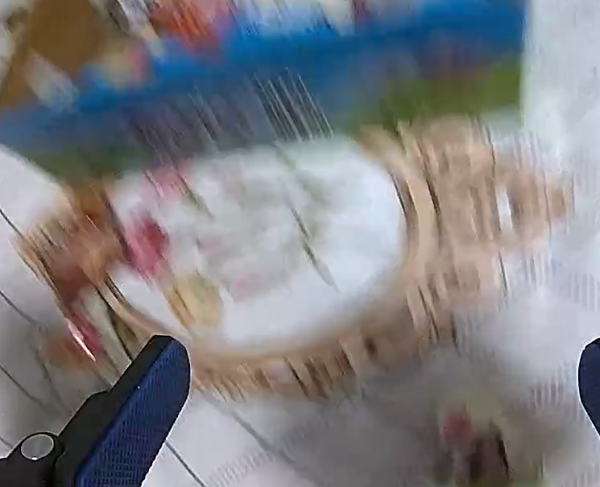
How far off is the point at [166, 97] from the small round packet near [483, 448]? No need to be exact.
about 10 inches
Quick one: depth of the point at [507, 194]? No need to be exact.
about 11 inches
Would you say the small round packet near [483, 448] sits under 20 inches away from the camera? (yes/no)
yes
18 inches: is the point at [461, 136] farther than that from the camera? (yes/no)
no
